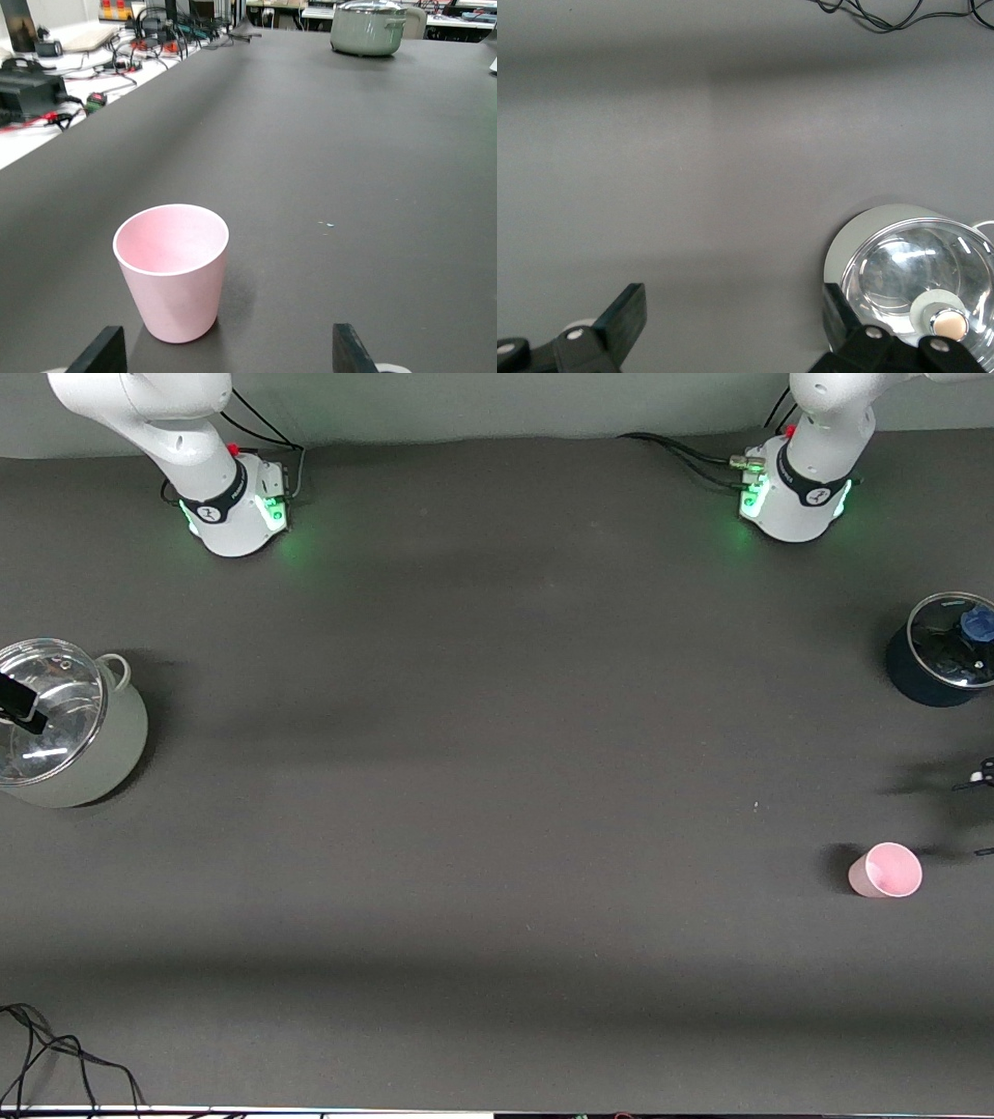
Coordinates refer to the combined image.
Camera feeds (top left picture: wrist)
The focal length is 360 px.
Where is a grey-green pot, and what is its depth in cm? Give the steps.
Location: (368, 29)
Opposite edges: (334, 15), (403, 29)
Size in the image = sqrt((403 - 334)^2 + (29 - 15)^2) = 70 px
True size ≈ 23.6 cm
Distance from the camera = focal length * true size / size in the image = 360 * 23.6 / 70 = 121.4 cm
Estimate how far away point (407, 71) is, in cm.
107.1
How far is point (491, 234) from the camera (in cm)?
39.5
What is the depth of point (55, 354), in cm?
25.6
